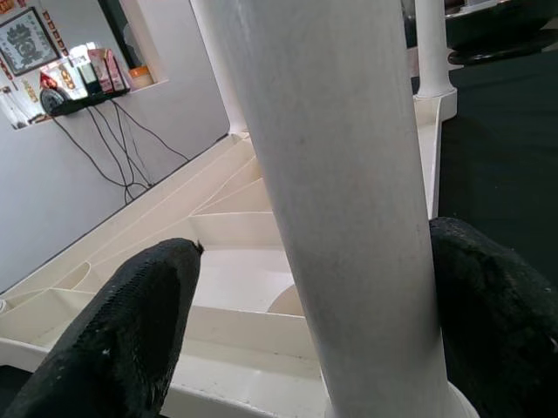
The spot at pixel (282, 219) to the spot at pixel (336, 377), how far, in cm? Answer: ~4.3 centimetres
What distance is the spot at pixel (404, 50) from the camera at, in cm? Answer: ~6.7 centimetres
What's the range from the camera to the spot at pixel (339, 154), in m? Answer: ~0.066 metres
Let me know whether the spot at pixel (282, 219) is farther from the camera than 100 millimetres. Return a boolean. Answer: false
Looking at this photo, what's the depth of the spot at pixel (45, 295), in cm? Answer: ~25.0 centimetres
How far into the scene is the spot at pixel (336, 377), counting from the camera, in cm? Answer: ~8.7 centimetres
